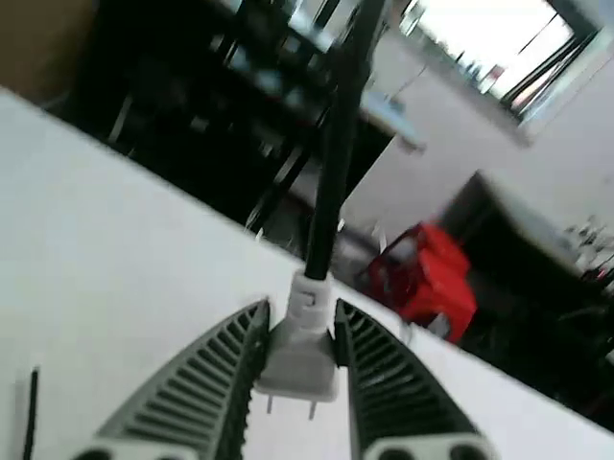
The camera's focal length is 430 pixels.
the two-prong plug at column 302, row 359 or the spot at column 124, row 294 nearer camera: the two-prong plug at column 302, row 359
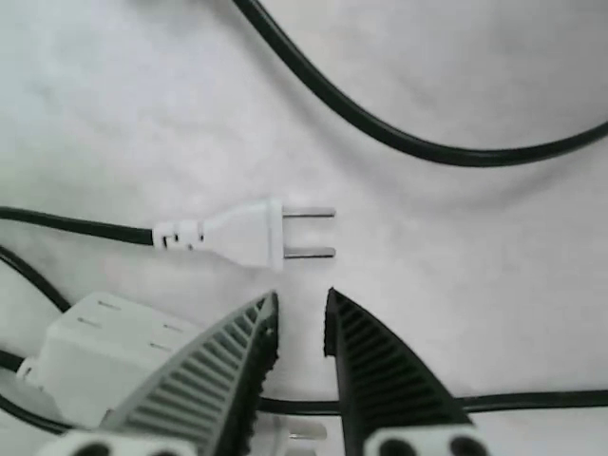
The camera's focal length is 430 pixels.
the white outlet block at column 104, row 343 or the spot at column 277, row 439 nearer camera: the white outlet block at column 104, row 343
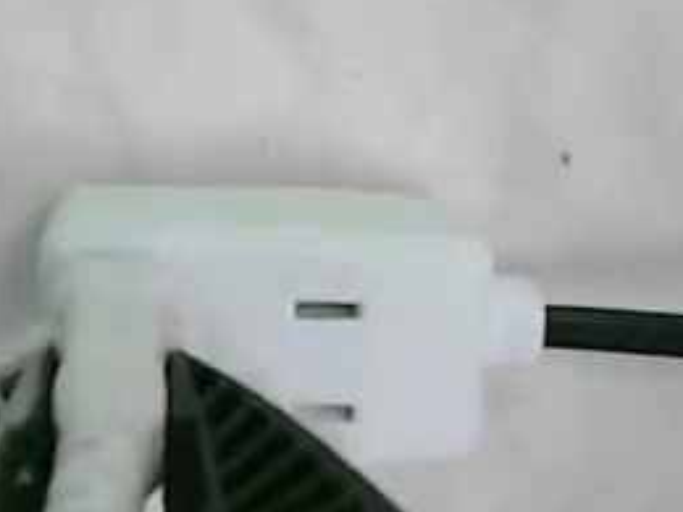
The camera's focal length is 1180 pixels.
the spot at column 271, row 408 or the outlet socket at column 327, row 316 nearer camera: the spot at column 271, row 408
